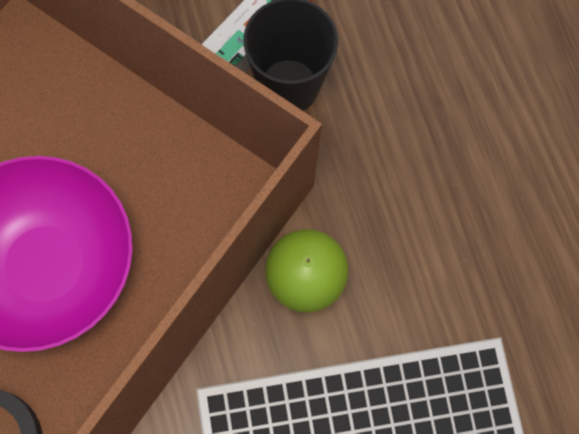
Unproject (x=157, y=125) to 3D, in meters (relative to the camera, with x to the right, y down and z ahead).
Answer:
(-0.138, -0.097, 0.973)

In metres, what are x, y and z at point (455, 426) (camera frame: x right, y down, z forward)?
(0.157, 0.198, 0.876)

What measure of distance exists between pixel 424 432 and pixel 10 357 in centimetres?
40.6

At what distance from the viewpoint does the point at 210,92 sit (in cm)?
88.6

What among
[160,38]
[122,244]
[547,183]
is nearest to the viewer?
[160,38]

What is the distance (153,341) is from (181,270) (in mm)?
193

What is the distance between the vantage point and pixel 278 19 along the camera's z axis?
3.036 ft

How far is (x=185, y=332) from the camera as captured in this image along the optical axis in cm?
81.8

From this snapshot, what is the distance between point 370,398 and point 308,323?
9.7 cm

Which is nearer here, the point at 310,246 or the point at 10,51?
the point at 310,246

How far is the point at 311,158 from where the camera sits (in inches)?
33.57

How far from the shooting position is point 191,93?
3.035 feet

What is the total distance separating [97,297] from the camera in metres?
0.90

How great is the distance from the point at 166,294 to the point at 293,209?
153mm

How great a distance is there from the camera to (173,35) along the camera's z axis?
81.8 cm

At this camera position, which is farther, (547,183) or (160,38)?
(547,183)

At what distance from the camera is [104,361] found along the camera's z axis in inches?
35.49
